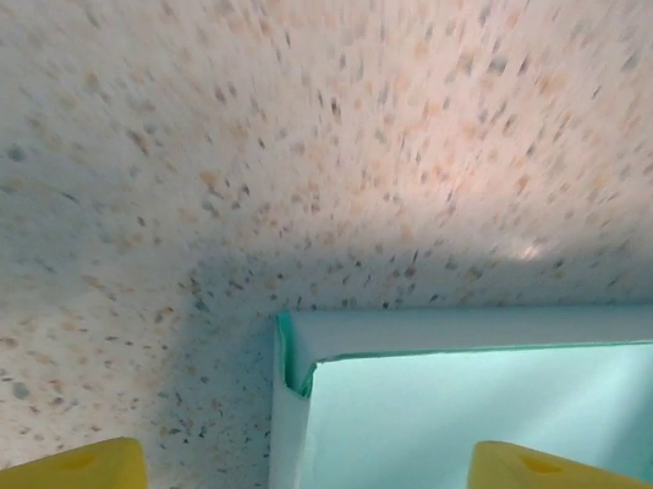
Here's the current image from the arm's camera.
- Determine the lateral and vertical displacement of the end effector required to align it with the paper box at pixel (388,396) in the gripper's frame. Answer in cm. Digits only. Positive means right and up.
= 2.6, -2.5
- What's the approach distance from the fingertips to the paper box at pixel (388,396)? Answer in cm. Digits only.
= 5.1
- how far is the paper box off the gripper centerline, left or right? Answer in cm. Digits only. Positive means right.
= 2.6
